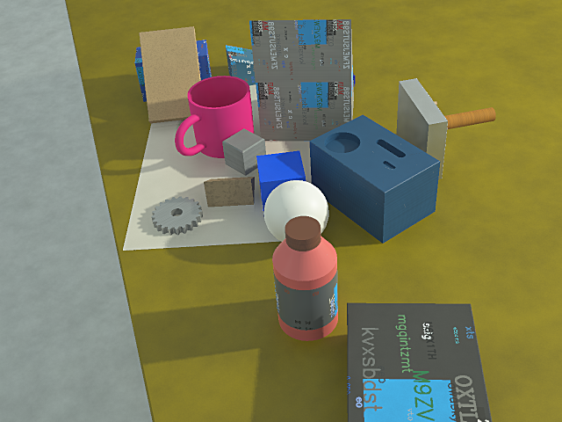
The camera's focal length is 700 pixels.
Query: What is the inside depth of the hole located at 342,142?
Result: About 0.009 meters
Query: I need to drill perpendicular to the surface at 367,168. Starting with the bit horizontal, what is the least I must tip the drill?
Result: About 90 deg
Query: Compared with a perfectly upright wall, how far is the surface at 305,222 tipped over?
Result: About 90 deg
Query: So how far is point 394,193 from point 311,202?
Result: About 0.083 meters
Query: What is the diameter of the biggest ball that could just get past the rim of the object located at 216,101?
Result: About 0.069 meters
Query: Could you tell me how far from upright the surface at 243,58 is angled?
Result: About 71 deg
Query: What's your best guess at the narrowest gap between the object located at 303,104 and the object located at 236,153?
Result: About 0.028 meters
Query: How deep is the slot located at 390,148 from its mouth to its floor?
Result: About 0.009 meters
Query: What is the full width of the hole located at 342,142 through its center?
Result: About 0.038 meters
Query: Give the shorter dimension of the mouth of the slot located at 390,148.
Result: About 0.009 meters
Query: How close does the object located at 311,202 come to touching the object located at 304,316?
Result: About 0.050 meters
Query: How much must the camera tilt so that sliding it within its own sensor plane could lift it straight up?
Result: About 41 deg
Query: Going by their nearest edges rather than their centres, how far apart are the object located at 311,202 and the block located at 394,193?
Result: About 0.027 meters
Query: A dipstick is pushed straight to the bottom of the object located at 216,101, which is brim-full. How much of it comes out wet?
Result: About 0.065 meters
